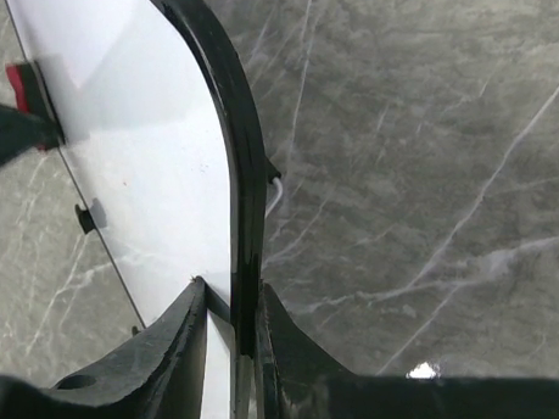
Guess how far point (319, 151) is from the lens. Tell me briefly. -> The estimated depth of point (319, 151) from the camera is 0.325 meters.
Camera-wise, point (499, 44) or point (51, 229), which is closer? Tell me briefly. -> Of point (499, 44) and point (51, 229), the camera is closer to point (499, 44).
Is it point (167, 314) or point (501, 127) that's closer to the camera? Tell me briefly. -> Comparing point (167, 314) and point (501, 127), the smaller distance from the camera belongs to point (167, 314).
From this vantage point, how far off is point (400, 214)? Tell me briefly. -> The camera is separated from point (400, 214) by 0.289 meters.
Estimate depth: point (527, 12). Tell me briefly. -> The range from the camera to point (527, 12) is 0.258 meters.
